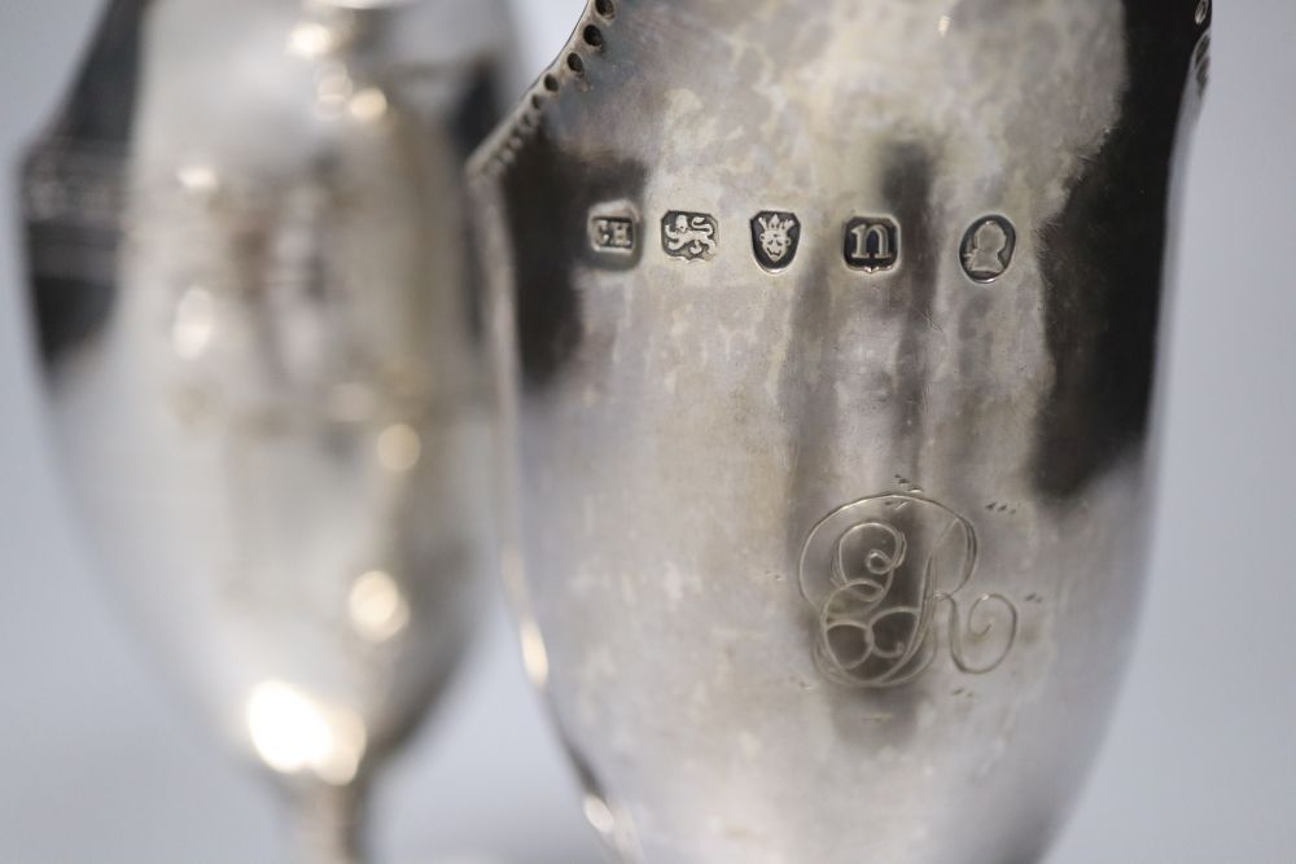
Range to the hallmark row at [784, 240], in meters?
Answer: Maybe 0.154 meters.
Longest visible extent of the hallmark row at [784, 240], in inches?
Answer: Estimated 1.1 inches.
